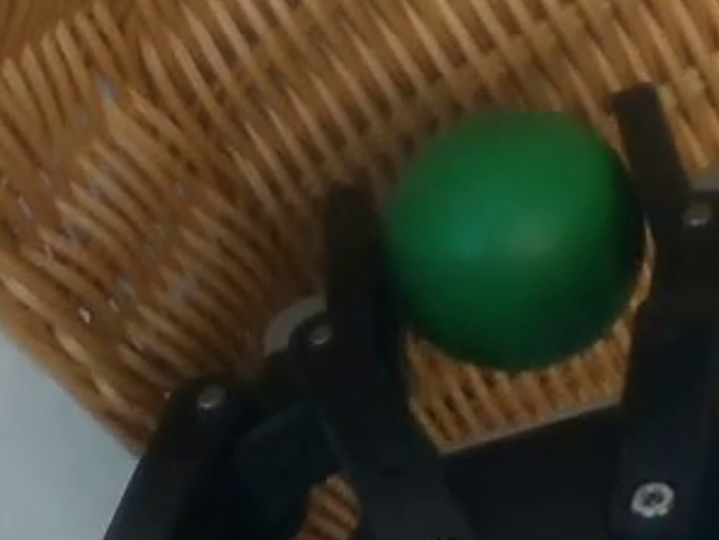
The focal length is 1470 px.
depth to the spot at (x=453, y=434) ... 33.5cm
distance camera to the woven basket floor at (x=110, y=93) ... 27.7cm
the spot at (x=98, y=531) depth ... 35.4cm
depth of the spot at (x=623, y=59) ... 28.8cm
the spot at (x=238, y=328) depth ... 28.7cm
estimated depth of the spot at (x=596, y=112) ... 29.4cm
the spot at (x=282, y=78) distance from viewpoint ... 28.4cm
